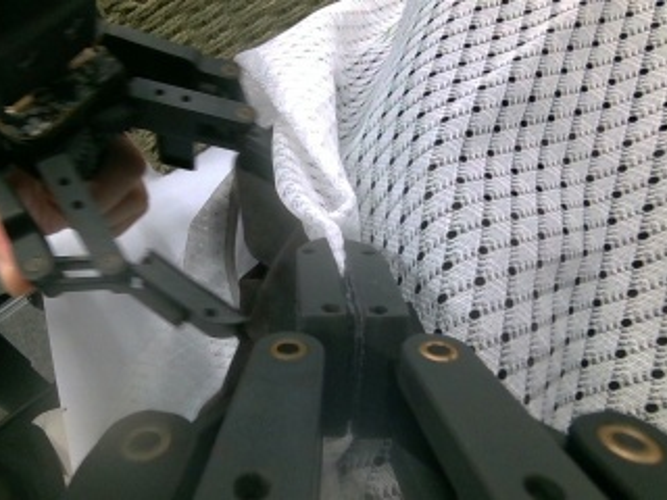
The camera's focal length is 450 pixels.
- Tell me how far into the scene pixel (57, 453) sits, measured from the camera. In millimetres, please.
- 329 mm.
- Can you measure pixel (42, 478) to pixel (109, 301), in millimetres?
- 150 mm.
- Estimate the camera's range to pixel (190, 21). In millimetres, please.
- 287 mm.
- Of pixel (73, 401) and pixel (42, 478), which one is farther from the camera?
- Pixel (42, 478).
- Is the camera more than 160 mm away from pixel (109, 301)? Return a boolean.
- True
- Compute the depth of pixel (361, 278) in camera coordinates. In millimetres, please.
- 91 mm.
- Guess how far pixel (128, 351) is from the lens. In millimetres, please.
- 248 mm.
